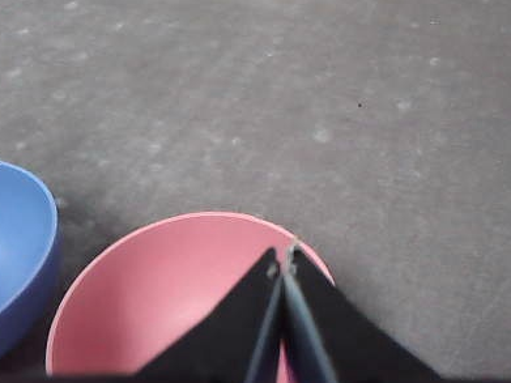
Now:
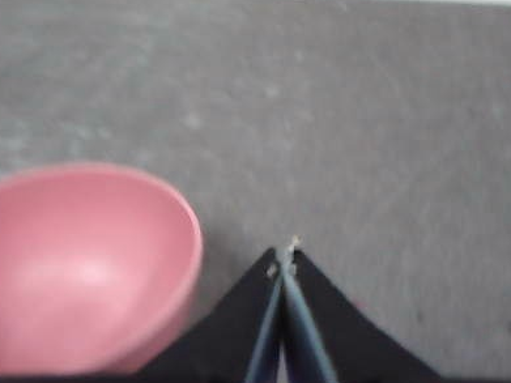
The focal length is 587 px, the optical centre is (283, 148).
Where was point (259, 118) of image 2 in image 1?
[390, 138]
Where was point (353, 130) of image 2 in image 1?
[490, 162]
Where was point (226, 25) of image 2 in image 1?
[357, 15]
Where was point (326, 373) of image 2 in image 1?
on the gripper
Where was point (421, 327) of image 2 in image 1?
out of view
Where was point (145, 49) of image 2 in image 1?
[275, 41]
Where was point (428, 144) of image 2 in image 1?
out of view
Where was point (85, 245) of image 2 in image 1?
[225, 284]
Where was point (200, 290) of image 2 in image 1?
hidden
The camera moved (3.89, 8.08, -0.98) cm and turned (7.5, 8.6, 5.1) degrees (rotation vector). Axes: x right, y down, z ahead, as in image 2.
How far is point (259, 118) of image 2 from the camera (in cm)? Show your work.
Match in image 1: (390, 138)
Lens distortion: small
With the camera's turn undone = (390, 138) rotated by (-7.5, -8.6, -5.1) degrees = (303, 209)
Parallax in y = 209 - 118 = 91 px
Pixels from centre = 209 - 148 = 61 px
Depth = (focal length * move down - pixels from centre * move ahead) / parallax = (587 * 8.08 - 61 * (-0.98)) / 91 = (4742.96 - (-59.78)) / 91 = 4802.74 / 91 = 52.8 cm
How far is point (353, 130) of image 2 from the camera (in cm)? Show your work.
Match in image 1: (490, 162)
Lens distortion: small
With the camera's turn undone = (490, 162) rotated by (-7.5, -8.6, -5.1) degrees = (400, 223)
Parallax in y = 223 - 130 = 93 px
Pixels from centre = 223 - 148 = 75 px
Depth = (focal length * move down - pixels from centre * move ahead) / parallax = (587 * 8.08 - 75 * (-0.98)) / 93 = (4742.96 - (-73.5)) / 93 = 4816.46 / 93 = 51.8 cm
